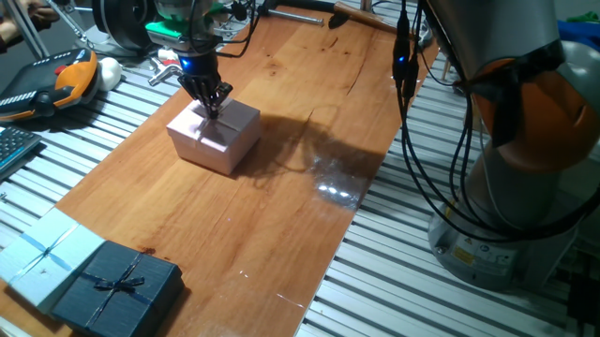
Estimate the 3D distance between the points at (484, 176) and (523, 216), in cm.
8.2
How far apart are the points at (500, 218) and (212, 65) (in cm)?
59.0
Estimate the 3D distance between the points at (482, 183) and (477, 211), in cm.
4.4
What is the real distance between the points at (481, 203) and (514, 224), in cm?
5.5
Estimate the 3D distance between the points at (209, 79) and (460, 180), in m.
0.518
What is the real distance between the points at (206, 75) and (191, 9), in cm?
14.8
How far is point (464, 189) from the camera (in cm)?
70.7
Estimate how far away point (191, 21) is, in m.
0.783
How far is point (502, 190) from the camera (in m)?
0.662
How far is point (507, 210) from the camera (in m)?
0.657
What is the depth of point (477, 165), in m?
0.695
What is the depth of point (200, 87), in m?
0.908
